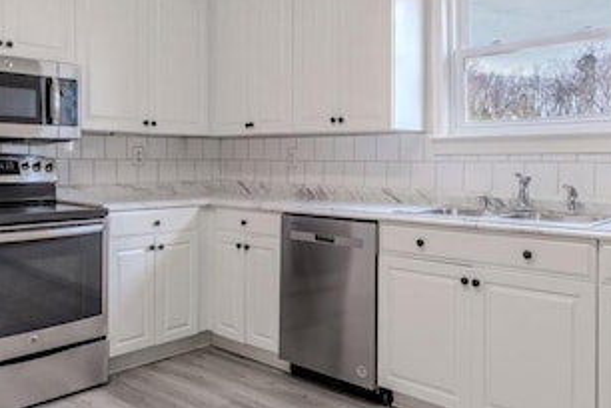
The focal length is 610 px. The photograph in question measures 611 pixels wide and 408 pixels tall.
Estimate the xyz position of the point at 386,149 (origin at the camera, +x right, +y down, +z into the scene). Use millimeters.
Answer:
(464, -318, 3565)

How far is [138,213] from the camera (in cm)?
334

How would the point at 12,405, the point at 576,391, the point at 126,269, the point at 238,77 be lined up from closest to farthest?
the point at 576,391
the point at 12,405
the point at 126,269
the point at 238,77

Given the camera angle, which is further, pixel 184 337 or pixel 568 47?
pixel 184 337

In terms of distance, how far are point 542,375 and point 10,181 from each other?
2.72 m

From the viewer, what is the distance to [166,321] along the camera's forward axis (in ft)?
11.5

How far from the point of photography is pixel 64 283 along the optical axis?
294cm

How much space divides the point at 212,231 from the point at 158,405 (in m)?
1.13

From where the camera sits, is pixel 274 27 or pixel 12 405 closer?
pixel 12 405

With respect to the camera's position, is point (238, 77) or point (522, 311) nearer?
point (522, 311)

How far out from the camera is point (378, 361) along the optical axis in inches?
115

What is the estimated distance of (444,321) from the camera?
2.66 meters

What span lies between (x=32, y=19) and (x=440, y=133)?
224 cm

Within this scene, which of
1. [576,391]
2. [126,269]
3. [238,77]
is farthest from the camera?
[238,77]

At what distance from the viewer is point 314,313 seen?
315 centimetres

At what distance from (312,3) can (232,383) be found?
7.04 ft

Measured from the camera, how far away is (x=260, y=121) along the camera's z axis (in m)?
3.81

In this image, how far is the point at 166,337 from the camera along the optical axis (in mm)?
3517

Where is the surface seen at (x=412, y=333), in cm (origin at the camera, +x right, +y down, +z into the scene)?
(48, 58, 278)

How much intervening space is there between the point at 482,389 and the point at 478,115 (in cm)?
147

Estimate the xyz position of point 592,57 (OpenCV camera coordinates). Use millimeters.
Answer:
(1349, -693, 2936)

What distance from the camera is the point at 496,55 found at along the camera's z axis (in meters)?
3.25

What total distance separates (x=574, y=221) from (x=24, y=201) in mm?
2723
